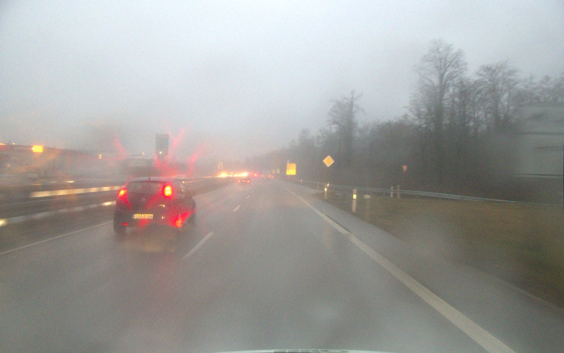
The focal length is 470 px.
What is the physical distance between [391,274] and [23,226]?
10.7 metres

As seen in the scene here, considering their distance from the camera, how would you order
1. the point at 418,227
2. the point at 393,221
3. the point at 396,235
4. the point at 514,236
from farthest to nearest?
the point at 393,221
the point at 418,227
the point at 396,235
the point at 514,236

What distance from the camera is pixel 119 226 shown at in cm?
1041

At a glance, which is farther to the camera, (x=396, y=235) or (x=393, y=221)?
(x=393, y=221)

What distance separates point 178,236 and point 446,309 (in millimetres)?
6795

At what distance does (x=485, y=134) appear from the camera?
33.6 feet

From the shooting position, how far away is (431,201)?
34.6ft

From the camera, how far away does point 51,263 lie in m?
8.11

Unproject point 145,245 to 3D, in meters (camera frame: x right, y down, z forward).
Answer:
(-3.10, 1.50, 10.46)

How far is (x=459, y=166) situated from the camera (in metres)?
10.6

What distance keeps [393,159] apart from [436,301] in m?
37.1

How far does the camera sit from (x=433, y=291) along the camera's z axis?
6.48 meters

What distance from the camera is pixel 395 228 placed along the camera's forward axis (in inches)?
540

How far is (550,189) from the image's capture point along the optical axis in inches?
468

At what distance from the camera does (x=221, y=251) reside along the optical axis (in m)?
9.51

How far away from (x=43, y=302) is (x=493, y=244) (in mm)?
9124

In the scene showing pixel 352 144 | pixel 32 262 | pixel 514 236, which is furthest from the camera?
pixel 352 144

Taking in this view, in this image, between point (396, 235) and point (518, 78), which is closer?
point (518, 78)

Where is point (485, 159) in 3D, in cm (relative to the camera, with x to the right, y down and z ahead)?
(429, -28, 1022)

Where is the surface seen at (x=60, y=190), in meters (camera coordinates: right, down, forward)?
(-6.86, 0.48, 14.37)

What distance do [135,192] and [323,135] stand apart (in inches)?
925

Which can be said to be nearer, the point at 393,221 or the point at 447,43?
the point at 447,43

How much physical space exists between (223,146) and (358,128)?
37209 mm
